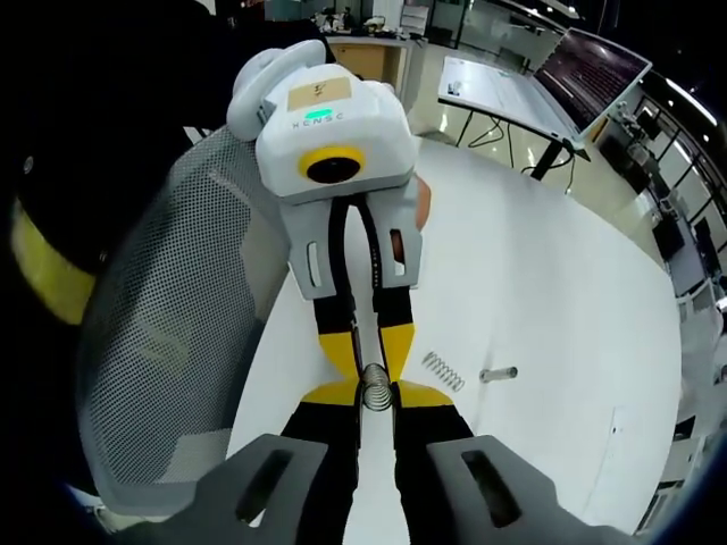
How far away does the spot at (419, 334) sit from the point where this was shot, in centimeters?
25.8cm
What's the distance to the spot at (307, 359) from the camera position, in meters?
0.240m
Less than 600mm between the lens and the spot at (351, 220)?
yep
